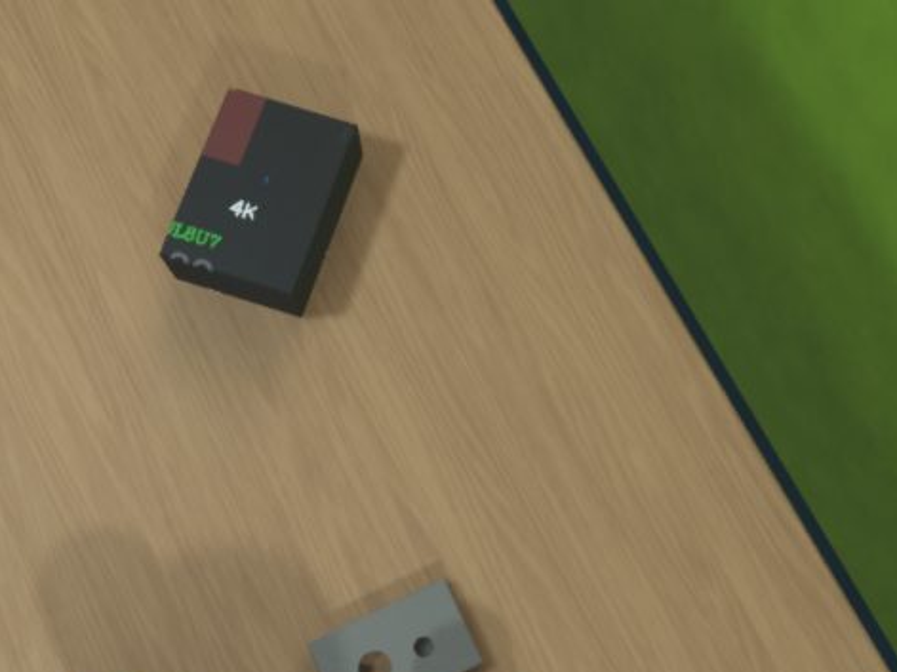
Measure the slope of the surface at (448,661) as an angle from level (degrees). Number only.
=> 0
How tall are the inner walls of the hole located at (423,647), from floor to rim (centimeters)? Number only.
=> 0.6
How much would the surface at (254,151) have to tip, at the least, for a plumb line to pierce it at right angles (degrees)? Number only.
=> 0
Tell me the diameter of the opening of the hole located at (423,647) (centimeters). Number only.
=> 0.8
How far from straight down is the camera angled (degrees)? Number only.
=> 17
